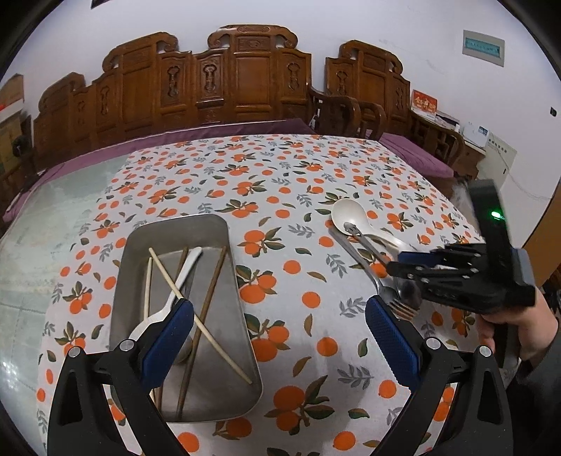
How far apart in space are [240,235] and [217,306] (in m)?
0.111

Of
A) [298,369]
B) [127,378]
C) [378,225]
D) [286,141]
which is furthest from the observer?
[286,141]

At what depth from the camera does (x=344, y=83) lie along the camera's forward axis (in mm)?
1081

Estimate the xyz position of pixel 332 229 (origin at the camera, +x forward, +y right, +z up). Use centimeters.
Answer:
(31.7, 7.8, 1.4)

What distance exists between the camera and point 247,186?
385 mm

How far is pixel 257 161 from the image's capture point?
0.467 m

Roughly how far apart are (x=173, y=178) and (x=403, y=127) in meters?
1.597

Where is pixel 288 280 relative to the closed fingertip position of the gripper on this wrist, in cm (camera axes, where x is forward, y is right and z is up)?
(11.8, 0.9, -1.4)

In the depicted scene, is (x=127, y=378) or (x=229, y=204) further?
(x=229, y=204)

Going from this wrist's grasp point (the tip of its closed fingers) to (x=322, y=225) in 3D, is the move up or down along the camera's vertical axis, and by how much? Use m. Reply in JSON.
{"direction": "up", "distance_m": 0.055}

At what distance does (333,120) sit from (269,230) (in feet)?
2.637

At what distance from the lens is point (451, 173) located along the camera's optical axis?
35.36 inches

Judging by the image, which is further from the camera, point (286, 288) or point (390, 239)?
point (390, 239)

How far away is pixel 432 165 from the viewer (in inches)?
34.55

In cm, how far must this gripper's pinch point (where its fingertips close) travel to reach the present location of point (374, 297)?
5.7

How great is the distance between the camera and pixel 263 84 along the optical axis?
3.312ft

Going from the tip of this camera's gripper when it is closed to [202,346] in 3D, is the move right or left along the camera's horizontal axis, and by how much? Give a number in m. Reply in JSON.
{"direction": "left", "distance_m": 0.075}

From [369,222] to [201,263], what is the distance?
249 millimetres

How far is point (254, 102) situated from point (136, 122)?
28.45 inches

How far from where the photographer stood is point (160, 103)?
3.030 ft

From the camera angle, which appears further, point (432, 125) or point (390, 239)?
point (432, 125)

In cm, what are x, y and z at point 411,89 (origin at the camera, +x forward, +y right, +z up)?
(112.3, 100.8, 113.8)

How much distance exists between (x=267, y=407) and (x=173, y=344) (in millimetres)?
123

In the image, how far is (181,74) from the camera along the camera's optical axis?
869mm

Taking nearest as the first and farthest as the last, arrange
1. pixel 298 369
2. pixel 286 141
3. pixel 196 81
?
pixel 298 369, pixel 286 141, pixel 196 81

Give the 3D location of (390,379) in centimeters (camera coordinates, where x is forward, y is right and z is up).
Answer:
(16.3, 11.2, -14.3)

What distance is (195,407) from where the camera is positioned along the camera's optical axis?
13.7cm
